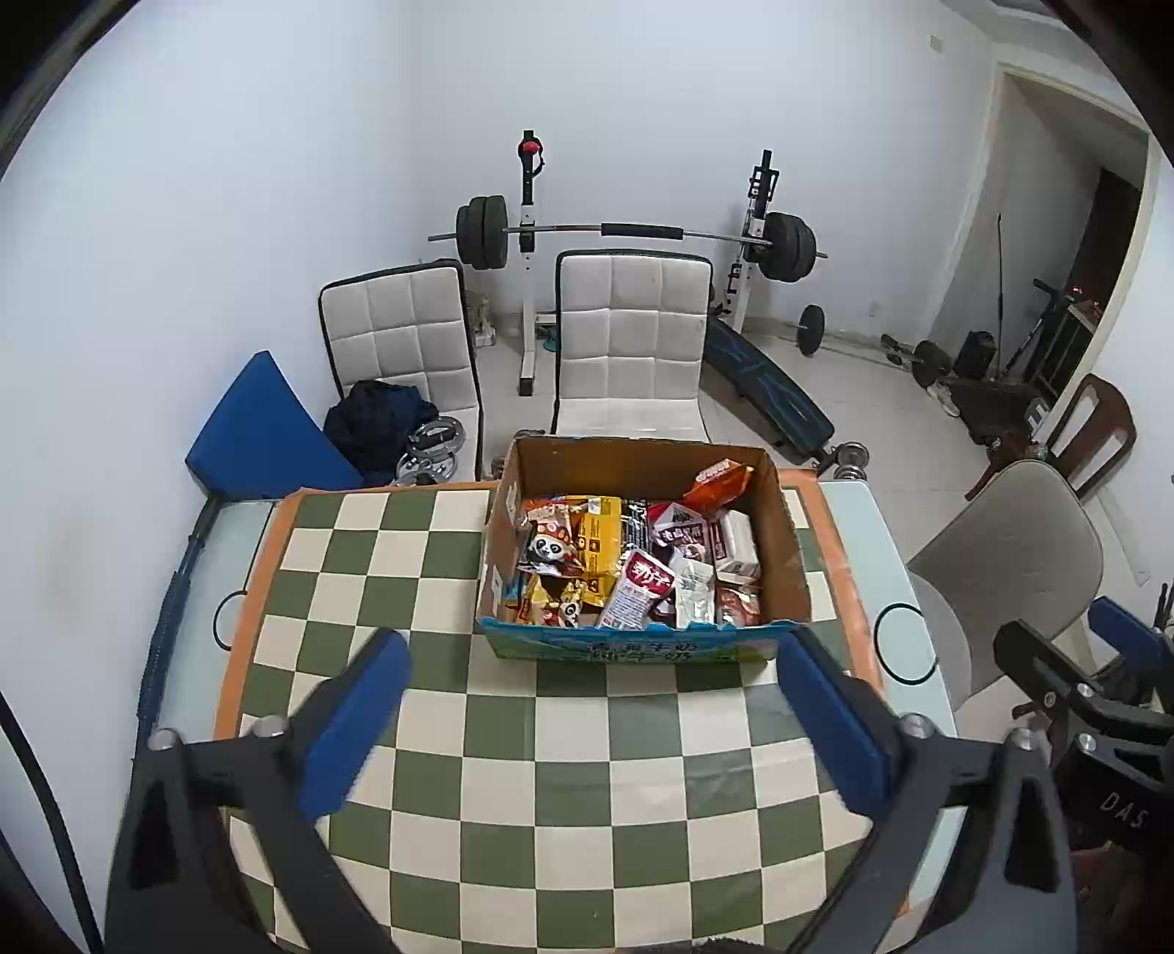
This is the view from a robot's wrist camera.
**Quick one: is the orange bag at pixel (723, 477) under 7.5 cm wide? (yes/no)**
yes

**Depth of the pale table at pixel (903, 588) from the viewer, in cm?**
about 56.4 cm

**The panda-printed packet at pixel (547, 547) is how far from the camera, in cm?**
about 52.6 cm

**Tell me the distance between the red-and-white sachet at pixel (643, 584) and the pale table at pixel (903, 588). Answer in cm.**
about 42.7 cm

